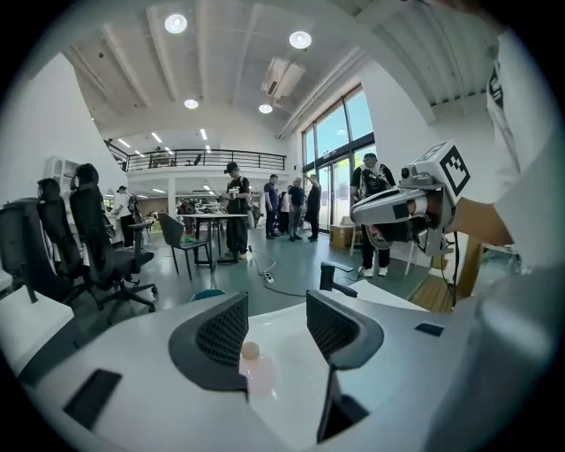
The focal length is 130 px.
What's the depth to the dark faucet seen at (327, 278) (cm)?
Close to 35.6 cm.

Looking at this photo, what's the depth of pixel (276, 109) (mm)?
Around 4690 mm.

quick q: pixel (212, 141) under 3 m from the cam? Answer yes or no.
no

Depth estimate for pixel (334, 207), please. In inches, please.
Maybe 161.6 in.

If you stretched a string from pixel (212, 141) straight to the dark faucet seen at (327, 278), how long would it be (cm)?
Roughly 708.8 cm in a straight line.

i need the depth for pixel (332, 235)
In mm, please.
Depth: 3030 mm.

